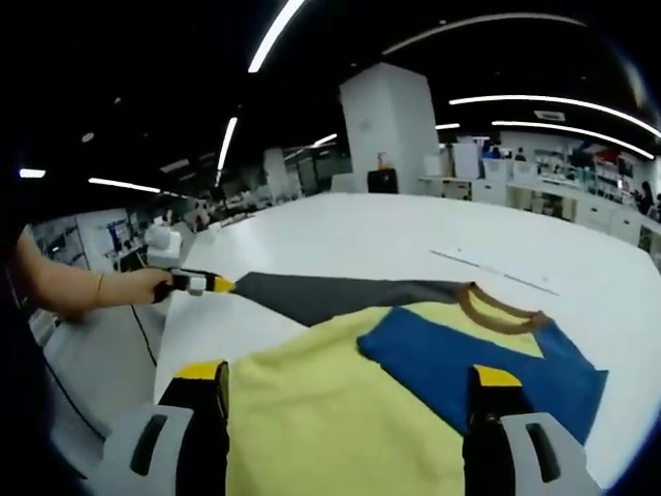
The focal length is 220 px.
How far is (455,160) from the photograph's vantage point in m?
1.973

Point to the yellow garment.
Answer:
[331, 413]

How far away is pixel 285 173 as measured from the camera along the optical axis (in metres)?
5.228

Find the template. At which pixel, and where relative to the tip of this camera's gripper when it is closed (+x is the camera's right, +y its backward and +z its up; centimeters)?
(494, 272), offset (25.9, -19.6, 4.5)

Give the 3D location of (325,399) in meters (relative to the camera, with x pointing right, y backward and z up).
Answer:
(-0.016, -0.180, -0.126)

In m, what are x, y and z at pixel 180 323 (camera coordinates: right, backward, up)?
(-0.318, -0.333, -0.113)

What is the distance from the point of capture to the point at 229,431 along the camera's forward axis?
0.483ft

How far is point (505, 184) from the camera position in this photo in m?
1.581

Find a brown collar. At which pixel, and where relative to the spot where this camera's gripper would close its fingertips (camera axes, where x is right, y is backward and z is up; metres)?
(502, 310), offset (0.202, -0.104, -0.003)

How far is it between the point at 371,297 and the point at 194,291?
0.307m

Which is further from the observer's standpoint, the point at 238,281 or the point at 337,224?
the point at 337,224

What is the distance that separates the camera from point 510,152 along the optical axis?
4.078m

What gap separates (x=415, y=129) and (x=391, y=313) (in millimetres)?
3200

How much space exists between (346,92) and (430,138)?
151.6cm

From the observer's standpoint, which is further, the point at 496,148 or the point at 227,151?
the point at 227,151

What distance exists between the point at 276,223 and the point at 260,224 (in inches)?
5.24

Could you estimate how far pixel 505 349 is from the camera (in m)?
0.176

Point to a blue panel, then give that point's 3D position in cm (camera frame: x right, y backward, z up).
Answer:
(471, 362), at (12.9, -17.7, -9.6)

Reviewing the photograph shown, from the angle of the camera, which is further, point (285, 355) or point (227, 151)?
point (227, 151)

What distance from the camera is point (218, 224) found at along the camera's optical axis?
102.9cm

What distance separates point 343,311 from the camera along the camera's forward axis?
1.001 feet
